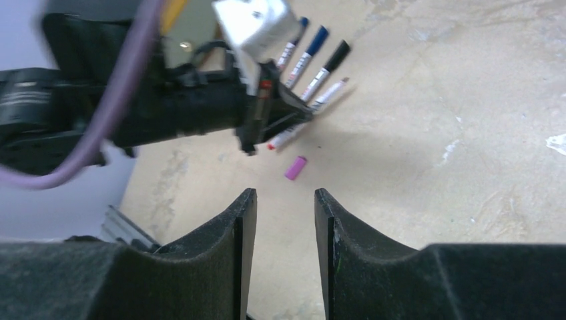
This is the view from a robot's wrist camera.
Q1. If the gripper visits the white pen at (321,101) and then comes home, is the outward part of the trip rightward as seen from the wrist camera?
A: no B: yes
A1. B

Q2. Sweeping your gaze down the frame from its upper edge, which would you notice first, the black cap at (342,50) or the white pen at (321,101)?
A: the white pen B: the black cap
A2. B

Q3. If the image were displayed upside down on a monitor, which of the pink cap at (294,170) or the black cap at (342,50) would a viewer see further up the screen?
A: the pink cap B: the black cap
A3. A

